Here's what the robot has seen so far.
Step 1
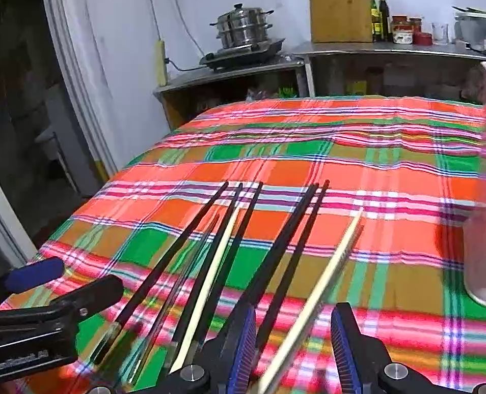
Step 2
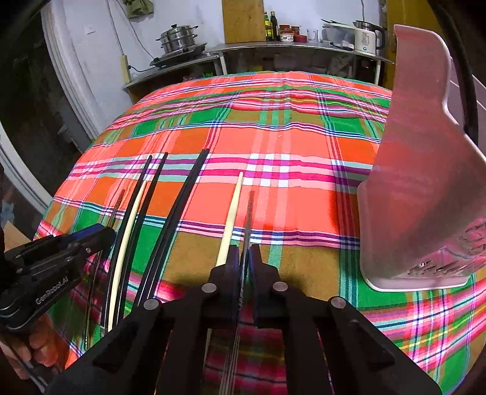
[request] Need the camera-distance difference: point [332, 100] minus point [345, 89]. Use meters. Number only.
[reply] -0.05
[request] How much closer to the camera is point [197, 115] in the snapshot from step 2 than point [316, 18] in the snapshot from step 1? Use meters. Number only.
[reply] 1.17
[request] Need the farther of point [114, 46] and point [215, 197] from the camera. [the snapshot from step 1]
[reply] point [114, 46]
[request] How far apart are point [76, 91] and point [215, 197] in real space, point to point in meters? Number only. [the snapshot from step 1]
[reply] 1.26
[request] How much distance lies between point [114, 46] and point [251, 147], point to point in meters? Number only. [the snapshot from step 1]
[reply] 1.15
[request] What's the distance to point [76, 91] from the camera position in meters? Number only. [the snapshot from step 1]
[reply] 1.23
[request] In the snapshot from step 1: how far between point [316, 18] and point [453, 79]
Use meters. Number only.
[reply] 0.76
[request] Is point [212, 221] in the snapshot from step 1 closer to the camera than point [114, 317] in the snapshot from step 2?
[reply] No.
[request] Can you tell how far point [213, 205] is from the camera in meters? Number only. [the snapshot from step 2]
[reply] 0.16
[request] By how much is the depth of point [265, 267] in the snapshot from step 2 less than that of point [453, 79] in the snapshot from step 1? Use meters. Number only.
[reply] 1.13
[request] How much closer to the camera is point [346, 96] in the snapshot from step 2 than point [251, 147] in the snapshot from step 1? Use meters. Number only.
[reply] 0.19
